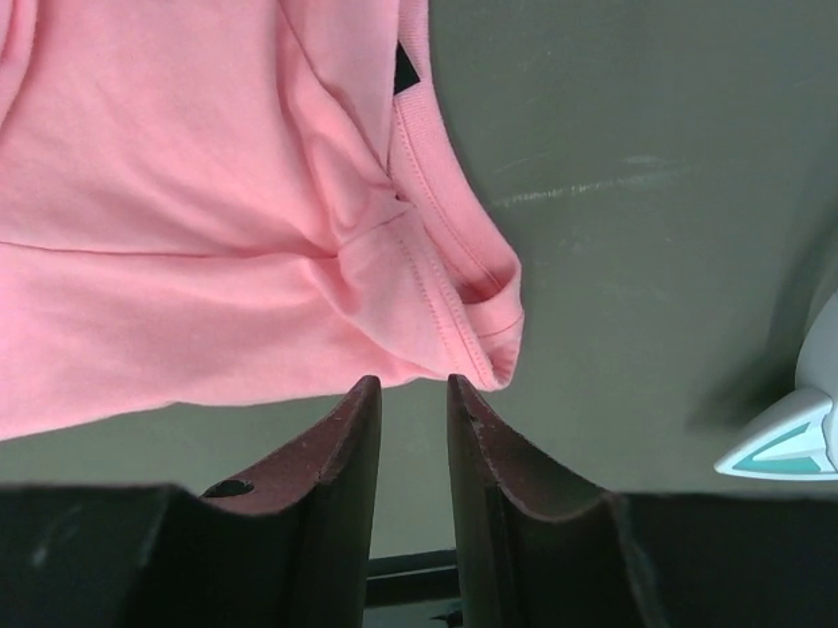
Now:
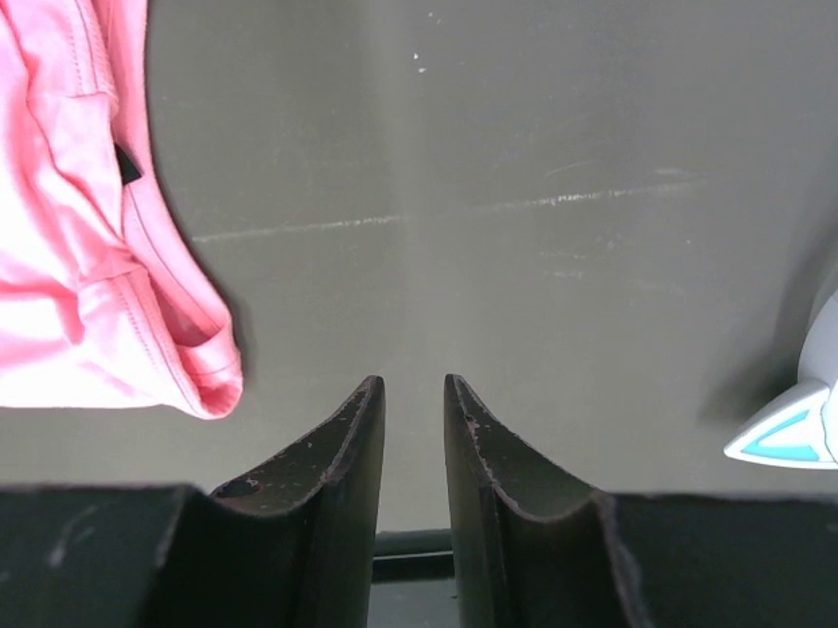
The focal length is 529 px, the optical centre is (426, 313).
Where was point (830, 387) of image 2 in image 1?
[833, 400]
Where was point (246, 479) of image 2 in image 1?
on the gripper
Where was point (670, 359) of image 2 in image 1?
[652, 369]
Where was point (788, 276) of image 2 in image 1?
[783, 271]
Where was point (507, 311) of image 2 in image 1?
hidden
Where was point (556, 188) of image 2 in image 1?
[511, 187]
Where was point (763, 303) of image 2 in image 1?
[755, 302]
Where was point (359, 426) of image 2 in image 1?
on the gripper
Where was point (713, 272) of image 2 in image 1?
[698, 271]
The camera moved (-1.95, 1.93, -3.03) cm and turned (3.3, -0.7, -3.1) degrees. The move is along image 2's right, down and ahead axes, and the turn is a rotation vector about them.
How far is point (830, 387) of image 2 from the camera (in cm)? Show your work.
Same point in image 1: (833, 400)
Lens distortion: small
Without the rotation = (833, 400) rotated by (-3.3, 0.7, 3.1) degrees = (842, 455)
Disparity in y = 455 − 387 = 68 px
Pixels from centre = 455 − 313 = 142 px
Depth = (focal length × move down − pixels from centre × move ahead) ÷ disparity = (529 × 1.93 − 142 × (-3.03)) ÷ 68 = (1020.97 − (-430.26)) ÷ 68 = 1451.23 ÷ 68 = 21.3 cm
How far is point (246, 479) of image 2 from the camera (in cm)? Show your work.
Same point in image 1: it moves with the camera, so can't triangulate
Depth ≈ 7.8 cm
